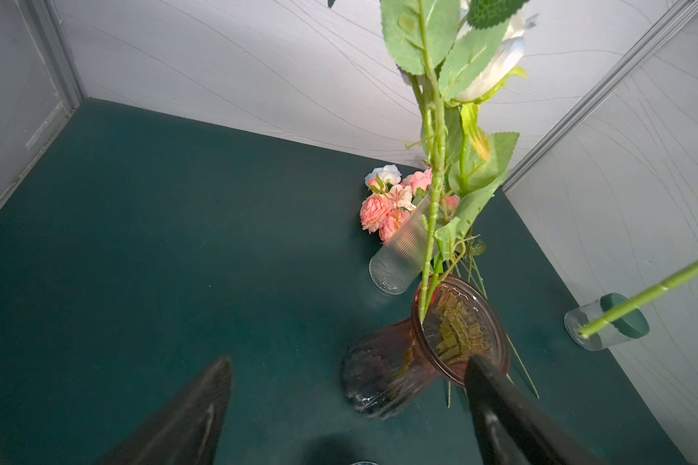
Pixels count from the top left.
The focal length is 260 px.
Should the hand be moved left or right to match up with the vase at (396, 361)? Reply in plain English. The vase at (396, 361)? right.
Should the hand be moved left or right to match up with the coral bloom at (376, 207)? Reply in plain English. The coral bloom at (376, 207)? right.
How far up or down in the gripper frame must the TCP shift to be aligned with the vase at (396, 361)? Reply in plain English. Move the gripper 0.154 m down.
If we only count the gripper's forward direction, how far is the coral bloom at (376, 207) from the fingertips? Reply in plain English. 0.407 m from the fingertips.
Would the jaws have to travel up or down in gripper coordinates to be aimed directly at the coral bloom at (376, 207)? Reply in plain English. It's down.
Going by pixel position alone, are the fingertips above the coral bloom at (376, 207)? No.
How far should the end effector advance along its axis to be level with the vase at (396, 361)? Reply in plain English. Roughly 0.122 m.
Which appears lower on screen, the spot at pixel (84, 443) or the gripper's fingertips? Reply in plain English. In the picture, the spot at pixel (84, 443) appears lower than the gripper's fingertips.
